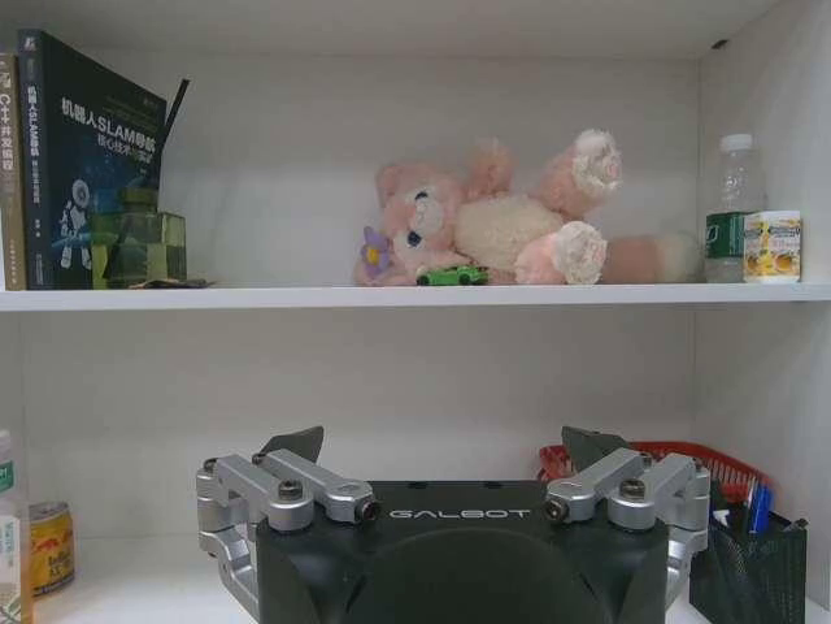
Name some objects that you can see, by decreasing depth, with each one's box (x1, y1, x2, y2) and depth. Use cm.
red plastic basket: [539, 442, 771, 503], 65.3 cm
pink plush toy: [356, 130, 700, 286], 62.0 cm
clear plastic bottle: [705, 134, 766, 283], 60.0 cm
gold drink can: [30, 502, 74, 597], 57.7 cm
green glass bottle: [91, 188, 187, 290], 57.0 cm
dark blue book: [18, 30, 166, 290], 56.6 cm
white yellow can: [744, 211, 802, 283], 55.3 cm
green toy car: [417, 265, 488, 286], 55.1 cm
blue pen: [749, 484, 774, 534], 53.1 cm
brown book: [0, 53, 26, 291], 50.5 cm
black mesh pen holder: [689, 514, 806, 624], 49.0 cm

